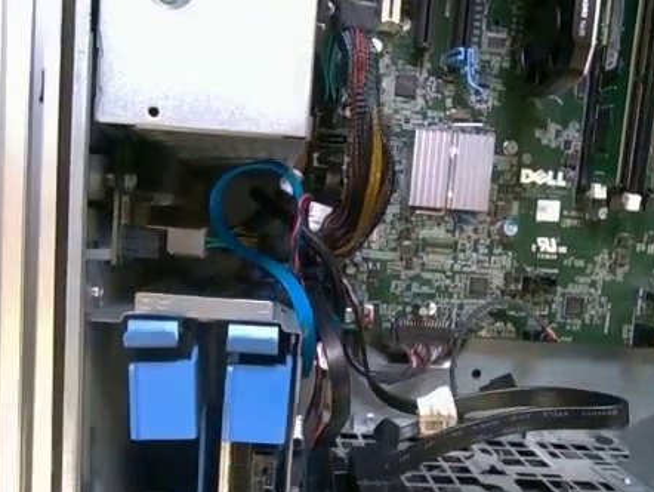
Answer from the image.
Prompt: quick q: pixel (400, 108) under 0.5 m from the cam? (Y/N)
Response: Y.

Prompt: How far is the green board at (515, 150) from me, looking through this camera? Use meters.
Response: 0.328

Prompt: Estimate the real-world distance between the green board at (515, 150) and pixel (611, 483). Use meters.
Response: 0.180

